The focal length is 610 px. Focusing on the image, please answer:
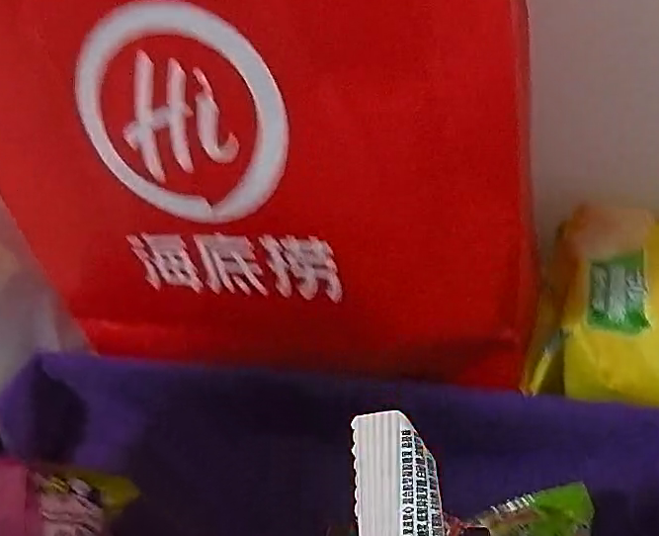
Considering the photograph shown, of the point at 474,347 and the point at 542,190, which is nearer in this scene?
the point at 474,347

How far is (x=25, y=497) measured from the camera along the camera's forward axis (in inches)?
7.89

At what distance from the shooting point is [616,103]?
275 mm

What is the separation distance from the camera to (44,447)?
0.927ft

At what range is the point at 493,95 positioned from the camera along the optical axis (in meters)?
0.158

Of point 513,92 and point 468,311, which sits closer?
point 513,92

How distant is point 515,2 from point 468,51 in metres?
0.019

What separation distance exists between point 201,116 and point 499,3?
0.330ft

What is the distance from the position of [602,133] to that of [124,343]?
0.867 feet

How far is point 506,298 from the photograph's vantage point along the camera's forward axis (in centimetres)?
20.5

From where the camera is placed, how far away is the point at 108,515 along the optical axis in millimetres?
222

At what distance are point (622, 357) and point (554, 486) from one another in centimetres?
5.9

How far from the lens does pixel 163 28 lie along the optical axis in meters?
0.177

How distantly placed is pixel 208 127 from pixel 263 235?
4.6 cm

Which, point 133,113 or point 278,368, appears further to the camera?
point 278,368

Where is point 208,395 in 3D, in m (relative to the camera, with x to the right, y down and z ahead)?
(-0.056, 0.056, 0.272)

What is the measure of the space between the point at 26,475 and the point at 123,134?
135 millimetres

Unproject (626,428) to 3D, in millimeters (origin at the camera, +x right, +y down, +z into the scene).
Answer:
(110, 57, 201)

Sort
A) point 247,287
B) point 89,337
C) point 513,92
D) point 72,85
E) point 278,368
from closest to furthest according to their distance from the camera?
point 513,92 < point 72,85 < point 247,287 < point 278,368 < point 89,337

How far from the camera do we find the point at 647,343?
0.720 ft

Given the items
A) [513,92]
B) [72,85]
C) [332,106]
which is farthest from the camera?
[72,85]

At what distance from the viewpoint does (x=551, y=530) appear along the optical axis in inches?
6.51

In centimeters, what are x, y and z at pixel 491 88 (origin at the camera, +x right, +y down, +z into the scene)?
(4.2, -5.0, 15.6)
